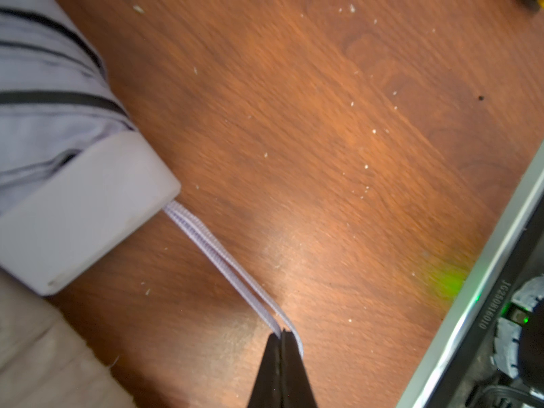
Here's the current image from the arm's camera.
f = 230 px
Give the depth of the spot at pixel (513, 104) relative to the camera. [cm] The depth is 13.4 centimeters.
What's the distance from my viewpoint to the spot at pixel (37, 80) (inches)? Somewhere near 2.5 inches.
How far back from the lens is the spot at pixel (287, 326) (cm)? I'd estimate 11.5 centimeters.
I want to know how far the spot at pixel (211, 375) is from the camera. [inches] Around 4.3 inches.
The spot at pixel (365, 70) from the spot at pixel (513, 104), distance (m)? Looks like 0.104 meters.
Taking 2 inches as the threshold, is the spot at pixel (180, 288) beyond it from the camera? Yes.
